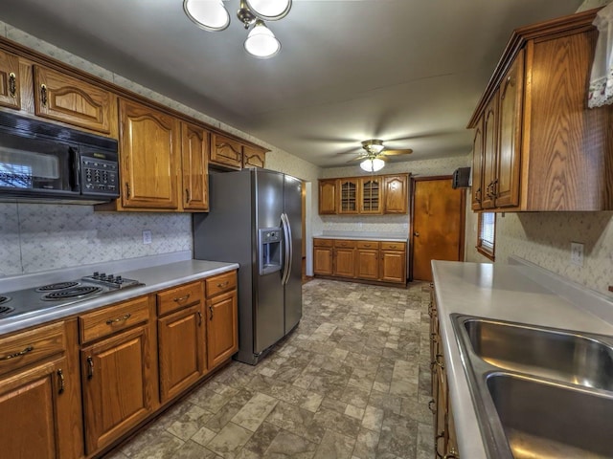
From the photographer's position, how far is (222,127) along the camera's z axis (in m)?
3.09

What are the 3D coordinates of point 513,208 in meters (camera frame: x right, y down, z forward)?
(1.00, -0.10, 1.26)

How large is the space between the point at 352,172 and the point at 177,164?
4046mm

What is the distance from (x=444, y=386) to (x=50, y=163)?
214cm

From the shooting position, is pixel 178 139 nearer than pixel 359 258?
Yes

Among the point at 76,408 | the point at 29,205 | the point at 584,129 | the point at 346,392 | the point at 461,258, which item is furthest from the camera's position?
the point at 461,258

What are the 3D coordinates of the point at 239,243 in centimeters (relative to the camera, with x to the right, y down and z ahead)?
(-59, 12, 232)

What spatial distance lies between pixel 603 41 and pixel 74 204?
2.78 m

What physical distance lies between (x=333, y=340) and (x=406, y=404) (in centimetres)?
101

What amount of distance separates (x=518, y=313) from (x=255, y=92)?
237cm

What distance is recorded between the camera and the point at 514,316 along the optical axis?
1185mm

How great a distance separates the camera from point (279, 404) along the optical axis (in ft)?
6.07

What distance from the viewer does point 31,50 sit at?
1304 mm

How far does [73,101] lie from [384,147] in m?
3.64

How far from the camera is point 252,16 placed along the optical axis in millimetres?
1279

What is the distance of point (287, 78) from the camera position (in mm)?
2051

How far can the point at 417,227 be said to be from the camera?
5113 millimetres

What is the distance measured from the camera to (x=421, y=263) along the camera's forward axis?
515 cm

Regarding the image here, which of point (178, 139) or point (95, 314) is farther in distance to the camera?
point (178, 139)

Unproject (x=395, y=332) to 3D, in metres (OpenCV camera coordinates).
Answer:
(1.00, 1.16, 2.96)

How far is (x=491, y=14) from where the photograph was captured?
1.41 metres

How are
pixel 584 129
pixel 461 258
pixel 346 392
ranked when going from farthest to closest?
1. pixel 461 258
2. pixel 346 392
3. pixel 584 129

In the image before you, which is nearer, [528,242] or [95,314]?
[95,314]
